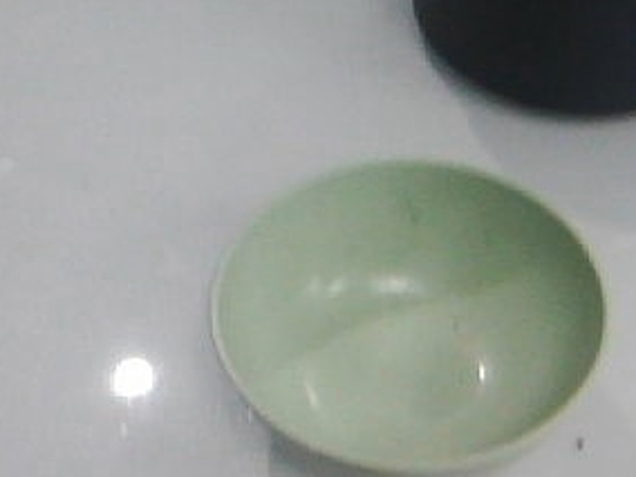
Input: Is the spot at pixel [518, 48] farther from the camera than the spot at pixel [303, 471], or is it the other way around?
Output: spot at pixel [518, 48]
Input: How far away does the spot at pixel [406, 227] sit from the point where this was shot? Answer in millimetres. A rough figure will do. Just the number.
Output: 429
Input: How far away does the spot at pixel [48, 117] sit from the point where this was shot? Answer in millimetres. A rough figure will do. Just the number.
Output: 510
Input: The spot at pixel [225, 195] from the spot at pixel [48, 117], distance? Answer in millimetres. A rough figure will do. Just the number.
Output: 90
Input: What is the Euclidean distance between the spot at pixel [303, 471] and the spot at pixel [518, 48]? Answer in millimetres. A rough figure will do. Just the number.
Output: 208
